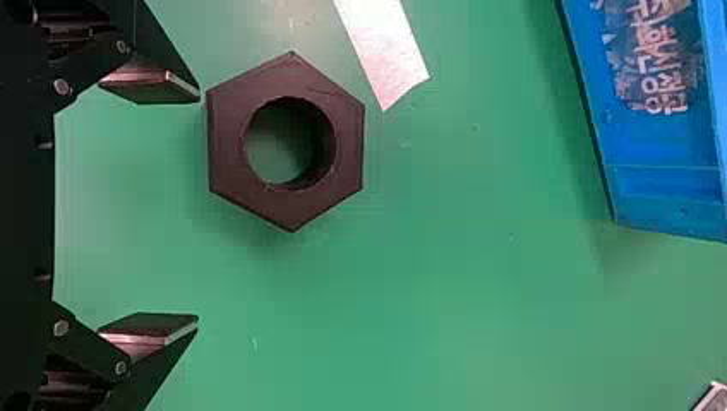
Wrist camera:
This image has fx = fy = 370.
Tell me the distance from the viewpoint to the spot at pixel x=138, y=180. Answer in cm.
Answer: 21.9cm.
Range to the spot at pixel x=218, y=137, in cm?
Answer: 18.6cm.
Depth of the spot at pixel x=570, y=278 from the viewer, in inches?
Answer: 15.2in.
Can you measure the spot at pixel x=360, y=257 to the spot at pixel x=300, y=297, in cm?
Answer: 5.3cm.
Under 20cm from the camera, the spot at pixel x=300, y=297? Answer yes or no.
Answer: No.
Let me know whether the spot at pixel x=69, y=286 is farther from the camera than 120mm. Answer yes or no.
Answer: Yes.
